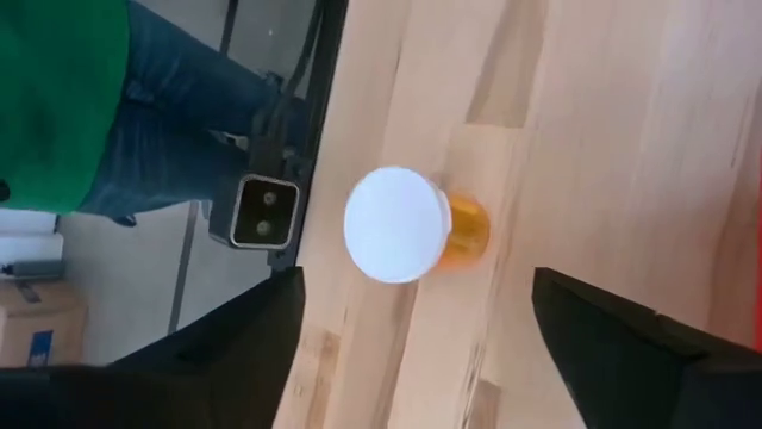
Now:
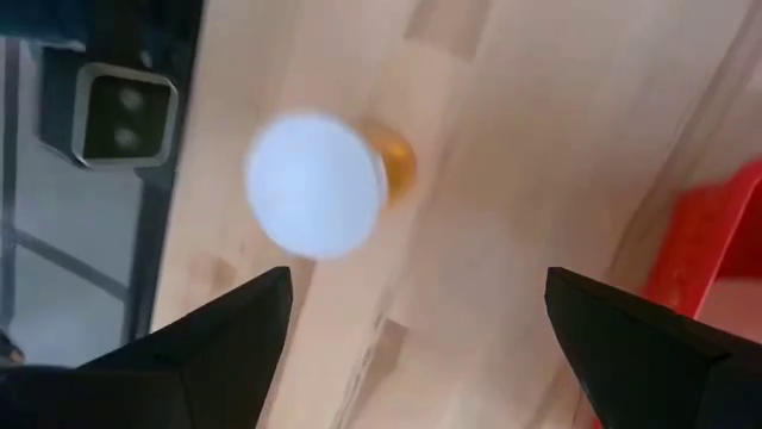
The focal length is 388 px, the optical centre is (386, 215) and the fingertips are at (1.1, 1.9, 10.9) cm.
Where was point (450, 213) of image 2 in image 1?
[526, 265]
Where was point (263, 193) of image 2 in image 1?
[357, 235]
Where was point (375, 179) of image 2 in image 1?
[439, 209]
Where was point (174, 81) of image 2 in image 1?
[299, 186]
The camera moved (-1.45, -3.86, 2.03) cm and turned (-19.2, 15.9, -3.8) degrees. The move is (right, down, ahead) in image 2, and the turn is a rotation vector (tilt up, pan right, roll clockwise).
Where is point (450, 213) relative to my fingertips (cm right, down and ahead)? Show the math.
Match in image 1: (526, 265)
Lens distortion: small
Corrected for the turn = (526, 265) rotated by (19.2, -15.9, 3.8) degrees = (414, 139)
Disparity in y = 139 − 213 = -74 px
Pixels from centre = 139 − 215 = -76 px
Depth = (focal length × move down − pixels from centre × move ahead) / disparity = (388 × (-3.86) − (-76) × 2.03) / (-74) = (-1497.68 − (-154.28)) / (-74) = -1343.4 / (-74) = 18.2 cm
Right of the camera = (x − centre x) × depth / focal length = (450 − 386) × 18.2 / 388 = 3.0 cm
Down from the camera = (y − centre y) × depth / focal length = (213 − 215) × 18.2 / 388 = -0.1 cm
Offset = (right, down, depth) − fingertips = (3.0, -0.1, 18.2) − (1.1, 1.9, 10.9) = (1.9, -2.0, 7.3) cm
Would closing now pinch that exact spot? no
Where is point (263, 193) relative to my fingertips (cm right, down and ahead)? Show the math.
Match in image 1: (357, 235)
Lens distortion: small
Corrected for the turn = (357, 235) rotated by (19.2, -15.9, 3.8) degrees = (242, 92)
Disparity in y = 92 − 193 = -101 px
Pixels from centre = 92 − 215 = -123 px
Depth = (focal length × move down − pixels from centre × move ahead) / disparity = (388 × (-3.86) − (-123) × 2.03) / (-101) = (-1497.68 − (-249.69)) / (-101) = -1247.99 / (-101) = 12.4 cm
Right of the camera = (x − centre x) × depth / focal length = (263 − 386) × 12.4 / 388 = -3.9 cm
Down from the camera = (y − centre y) × depth / focal length = (193 − 215) × 12.4 / 388 = -0.7 cm
Offset = (right, down, depth) − fingertips = (-3.9, -0.7, 12.4) − (1.1, 1.9, 10.9) = (-5.0, -2.6, 1.5) cm
Would closing now pinch that exact spot? no
